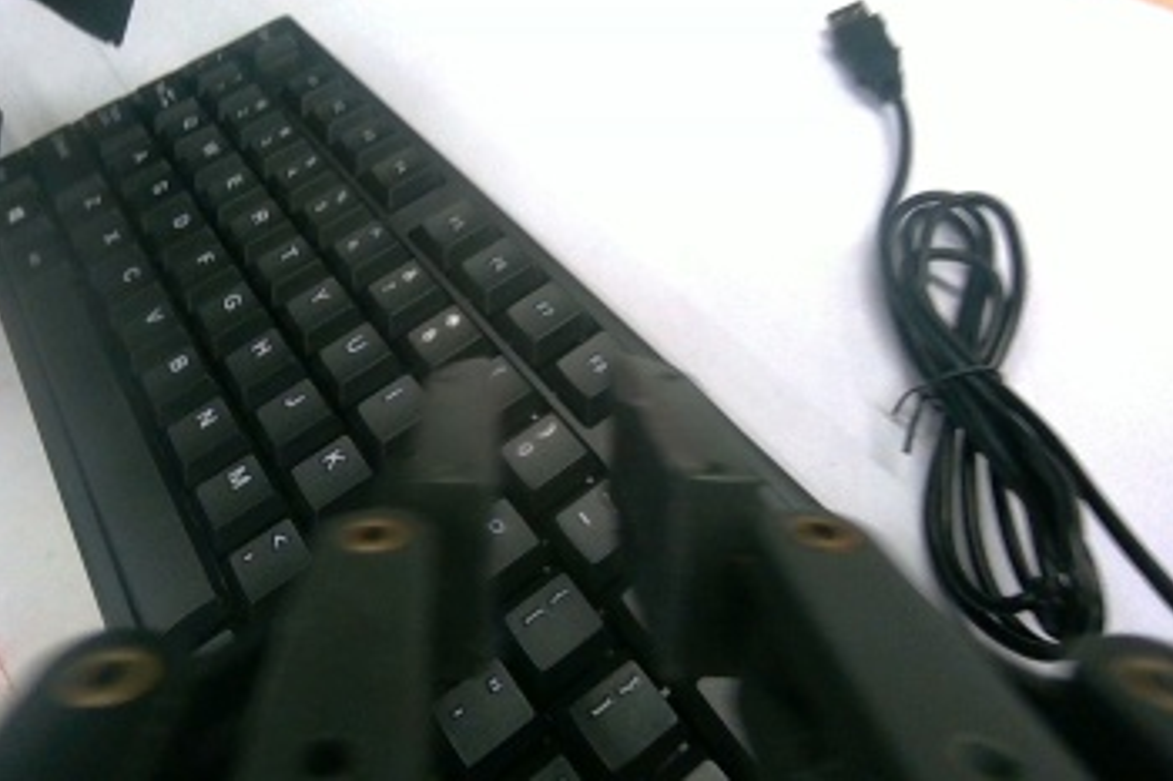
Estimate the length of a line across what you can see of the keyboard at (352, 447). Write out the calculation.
Real size ≈ 13.2 cm
Edge pixels: (79, 540), (647, 348)
Apparent size = √((647 - 79)² + (540 - 348)²) = 600 px
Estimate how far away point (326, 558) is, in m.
0.068
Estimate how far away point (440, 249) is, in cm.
18.4
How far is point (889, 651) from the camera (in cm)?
5.5
